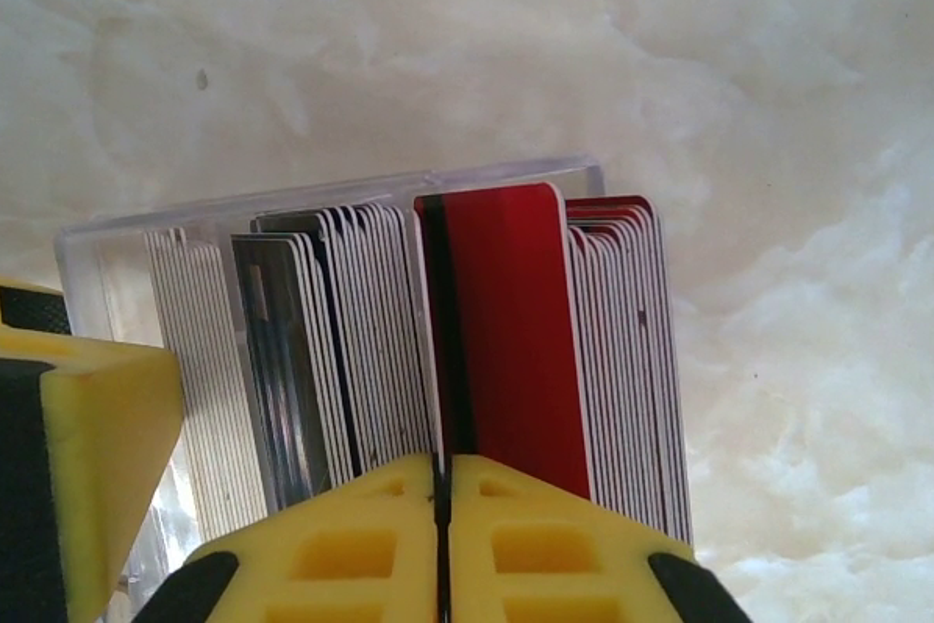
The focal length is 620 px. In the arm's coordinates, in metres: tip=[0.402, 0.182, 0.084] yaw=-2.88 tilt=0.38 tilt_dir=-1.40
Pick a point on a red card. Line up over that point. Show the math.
Red card: at (513, 327)
Going straight down, the gripper lands at: (433, 365)
Offset right in the picture: about 0.009 m
Offset up in the picture: about 0.026 m
Picture right, in the arm's axes = (cos(yaw), sin(yaw)) = (cos(-2.88), sin(-2.88)) = (-0.966, -0.259)
Picture up, in the arm's axes = (-sin(yaw), cos(yaw)) = (0.259, -0.966)
Move = offset right * picture right + offset up * picture up = 0.009 * (-0.966, -0.259) + 0.026 * (0.259, -0.966) = (-0.002, -0.027) m
Goal = tip + move = (0.402, 0.182) + (-0.002, -0.027) = (0.400, 0.155) m
Distance to move = sqrt((-0.002)^2 + (-0.027)^2) = 0.027 m
Lined up already (within 0.02 m)? 0.027 >= 0.02, so no
